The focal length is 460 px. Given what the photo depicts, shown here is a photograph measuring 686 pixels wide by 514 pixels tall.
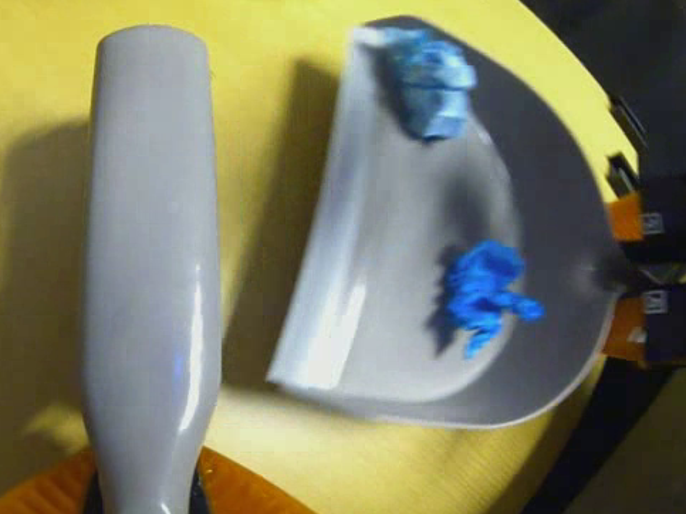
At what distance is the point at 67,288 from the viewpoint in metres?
0.154

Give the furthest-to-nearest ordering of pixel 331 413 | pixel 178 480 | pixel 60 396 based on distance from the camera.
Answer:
pixel 331 413 → pixel 60 396 → pixel 178 480

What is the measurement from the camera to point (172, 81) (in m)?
0.098

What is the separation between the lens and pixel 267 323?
20.0cm

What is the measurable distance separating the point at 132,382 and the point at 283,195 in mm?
152

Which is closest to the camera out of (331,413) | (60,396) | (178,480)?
(178,480)

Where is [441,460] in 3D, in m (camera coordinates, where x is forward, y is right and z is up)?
(0.240, 0.069, -0.129)

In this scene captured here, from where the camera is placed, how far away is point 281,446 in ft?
0.627

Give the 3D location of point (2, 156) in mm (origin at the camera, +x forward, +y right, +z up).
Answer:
(148, -140, 50)

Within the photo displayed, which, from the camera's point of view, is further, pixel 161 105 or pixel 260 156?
pixel 260 156

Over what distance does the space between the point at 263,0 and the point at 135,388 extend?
0.275 m

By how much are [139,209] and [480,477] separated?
11.05 inches

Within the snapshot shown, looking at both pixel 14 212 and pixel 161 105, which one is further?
pixel 14 212

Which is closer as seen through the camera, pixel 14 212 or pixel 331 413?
pixel 14 212

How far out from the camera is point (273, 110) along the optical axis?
0.746 ft

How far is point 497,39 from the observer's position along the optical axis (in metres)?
0.401

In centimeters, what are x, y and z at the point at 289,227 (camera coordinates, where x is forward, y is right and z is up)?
(21.5, -2.6, 1.6)

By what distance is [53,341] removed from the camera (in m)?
0.147

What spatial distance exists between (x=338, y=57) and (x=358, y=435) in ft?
0.801

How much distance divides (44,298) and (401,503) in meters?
0.220

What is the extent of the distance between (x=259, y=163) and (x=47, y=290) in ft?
0.393

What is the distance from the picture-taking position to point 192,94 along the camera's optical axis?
10.1 centimetres

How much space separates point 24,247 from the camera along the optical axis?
148 millimetres
